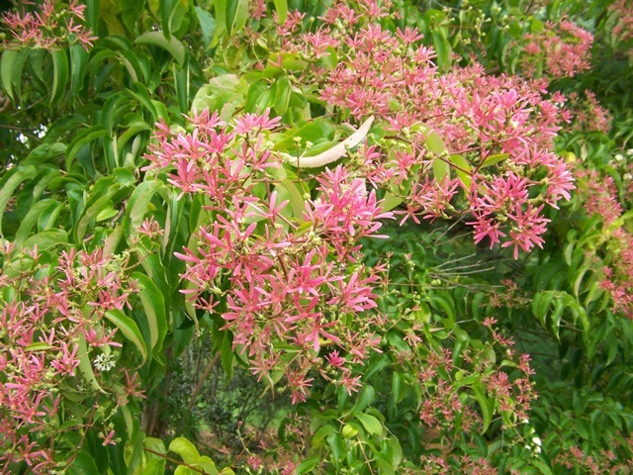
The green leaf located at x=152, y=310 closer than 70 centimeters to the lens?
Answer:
Nope.
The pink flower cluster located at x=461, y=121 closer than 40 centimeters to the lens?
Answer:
Nope.
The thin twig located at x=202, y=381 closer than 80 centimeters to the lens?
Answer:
Nope.
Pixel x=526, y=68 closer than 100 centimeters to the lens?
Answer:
Nope.
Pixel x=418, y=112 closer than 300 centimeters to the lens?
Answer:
Yep.
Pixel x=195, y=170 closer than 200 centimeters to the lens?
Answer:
Yep.
